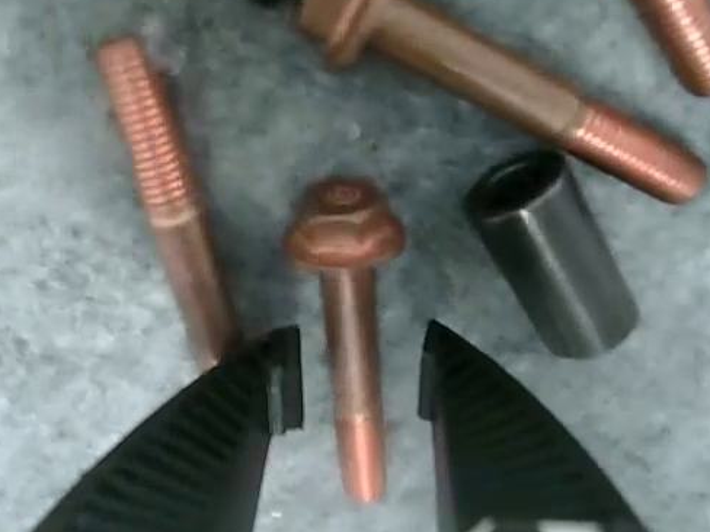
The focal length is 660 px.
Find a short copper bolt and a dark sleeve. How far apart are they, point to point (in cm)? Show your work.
Short copper bolt: at (345, 308), depth: about 11.5 cm
Dark sleeve: at (550, 250), depth: about 10.1 cm
Offset in the image plane: about 3.3 cm
Depth offset = 11.5 - 10.1 = 1.4 cm
Straight-line distance = sqrt(offset in the image plane^2 + depth offset^2) = sqrt(3.3^2 + 1.4^2) = 3.6 cm
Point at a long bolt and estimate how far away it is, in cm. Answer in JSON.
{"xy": [488, 76], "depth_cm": 9.3}
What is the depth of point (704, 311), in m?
0.125
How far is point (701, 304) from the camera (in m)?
0.124
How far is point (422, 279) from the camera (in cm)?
12.2
